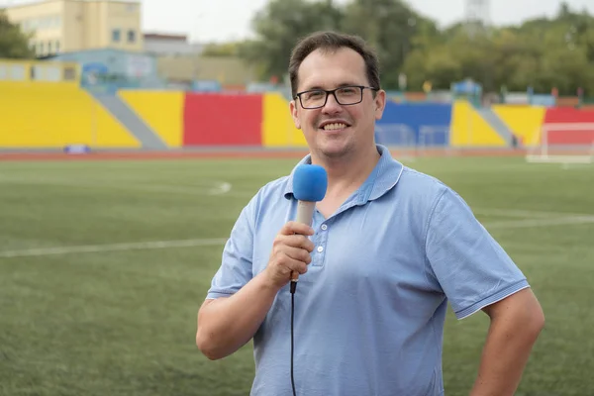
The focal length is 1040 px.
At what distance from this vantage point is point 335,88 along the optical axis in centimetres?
297

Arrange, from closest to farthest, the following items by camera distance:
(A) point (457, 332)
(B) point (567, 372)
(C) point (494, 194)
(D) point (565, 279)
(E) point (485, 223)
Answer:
(B) point (567, 372) → (A) point (457, 332) → (D) point (565, 279) → (E) point (485, 223) → (C) point (494, 194)

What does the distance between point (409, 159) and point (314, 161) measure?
110 feet

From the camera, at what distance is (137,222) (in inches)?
577

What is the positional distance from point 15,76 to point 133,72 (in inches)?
536

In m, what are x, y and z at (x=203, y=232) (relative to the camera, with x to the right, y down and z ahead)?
(-1.22, 0.44, 13.48)

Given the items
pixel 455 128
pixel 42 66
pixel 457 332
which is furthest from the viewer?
pixel 455 128

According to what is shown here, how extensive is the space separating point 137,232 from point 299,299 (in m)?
10.6

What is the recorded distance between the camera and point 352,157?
299 cm

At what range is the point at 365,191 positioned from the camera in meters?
2.94

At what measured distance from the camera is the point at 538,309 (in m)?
2.85

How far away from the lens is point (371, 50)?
10.0 ft

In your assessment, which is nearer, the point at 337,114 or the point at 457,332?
the point at 337,114

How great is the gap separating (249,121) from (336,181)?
4314 centimetres

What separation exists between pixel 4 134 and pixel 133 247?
2931cm

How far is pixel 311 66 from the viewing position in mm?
3004

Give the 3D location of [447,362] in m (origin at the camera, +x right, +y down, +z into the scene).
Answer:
(0.93, 1.01, 6.39)

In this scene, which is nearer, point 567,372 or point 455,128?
point 567,372

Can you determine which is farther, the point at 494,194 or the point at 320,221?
the point at 494,194

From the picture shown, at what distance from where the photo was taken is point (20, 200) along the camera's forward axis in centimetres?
1822

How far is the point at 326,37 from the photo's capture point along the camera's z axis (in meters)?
3.01

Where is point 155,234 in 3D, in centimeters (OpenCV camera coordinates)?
(-179, 46, 1314)

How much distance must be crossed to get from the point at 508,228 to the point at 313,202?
1160 cm
